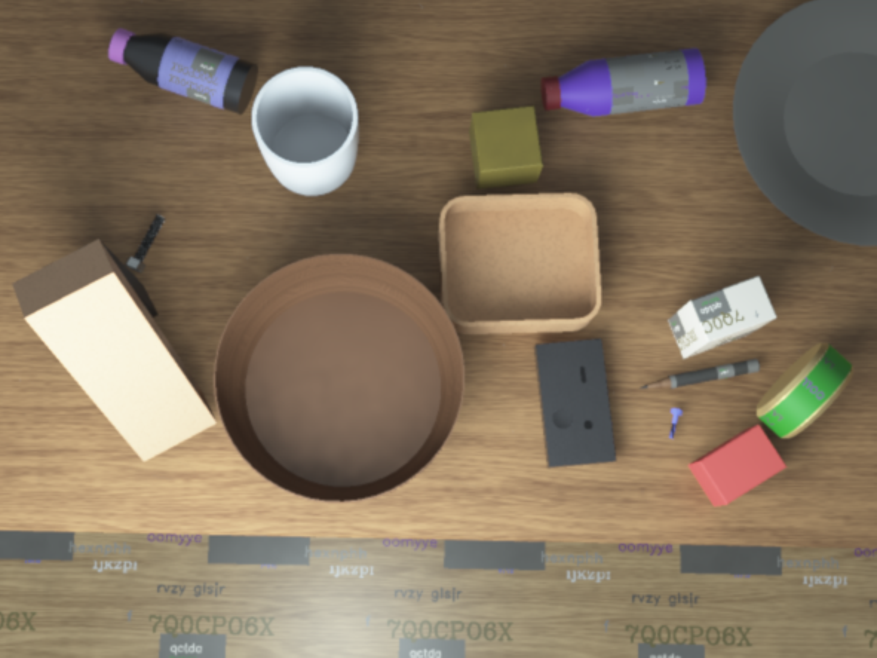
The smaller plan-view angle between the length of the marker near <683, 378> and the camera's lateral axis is 11°.
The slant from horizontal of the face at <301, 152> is 0°.
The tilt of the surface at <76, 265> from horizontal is 25°.
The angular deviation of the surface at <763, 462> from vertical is 90°.
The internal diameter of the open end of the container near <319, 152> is 3 inches.
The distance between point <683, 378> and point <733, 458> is 3 inches.
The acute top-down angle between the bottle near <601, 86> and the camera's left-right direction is 7°.
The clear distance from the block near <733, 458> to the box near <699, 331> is 3 inches.
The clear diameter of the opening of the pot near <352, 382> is 8 inches.
